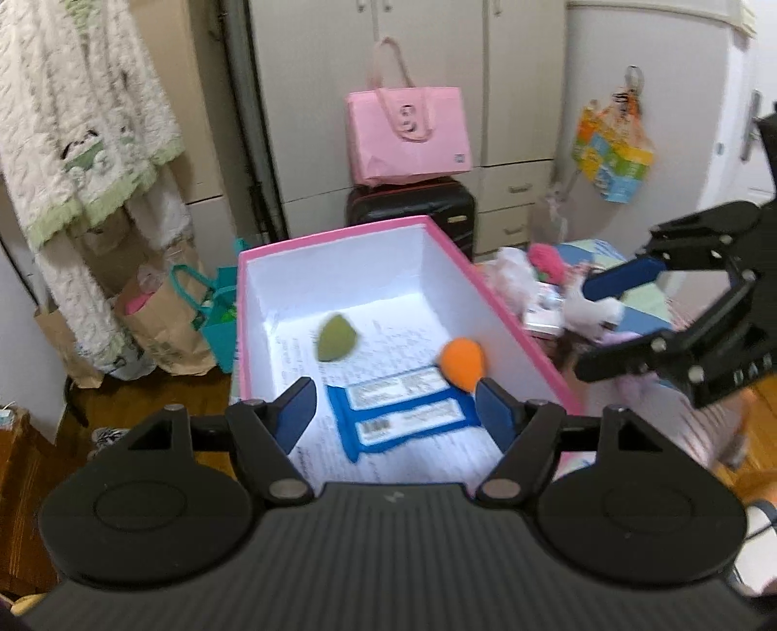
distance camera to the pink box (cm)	36
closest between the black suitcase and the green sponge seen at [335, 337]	green sponge
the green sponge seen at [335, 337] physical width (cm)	5
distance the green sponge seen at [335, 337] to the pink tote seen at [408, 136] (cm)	69
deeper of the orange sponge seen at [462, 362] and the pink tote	pink tote
